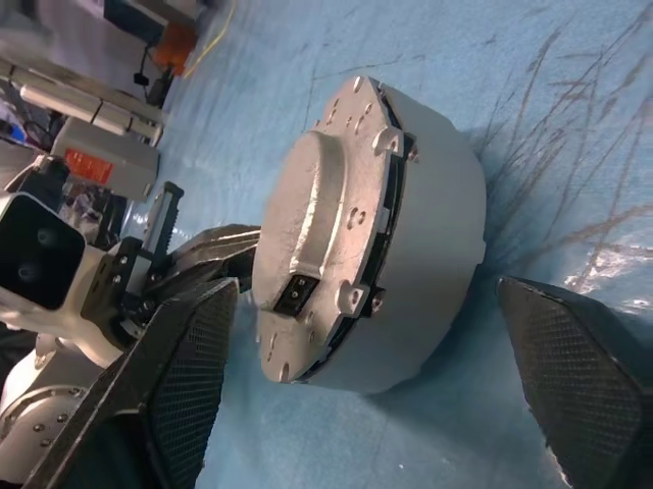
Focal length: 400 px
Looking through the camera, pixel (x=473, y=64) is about 147 mm away.
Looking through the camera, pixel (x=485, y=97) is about 138 mm away.
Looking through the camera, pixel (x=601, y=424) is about 63 mm away.
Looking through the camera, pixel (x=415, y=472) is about 119 mm away.
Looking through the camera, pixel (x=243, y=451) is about 200 mm away.
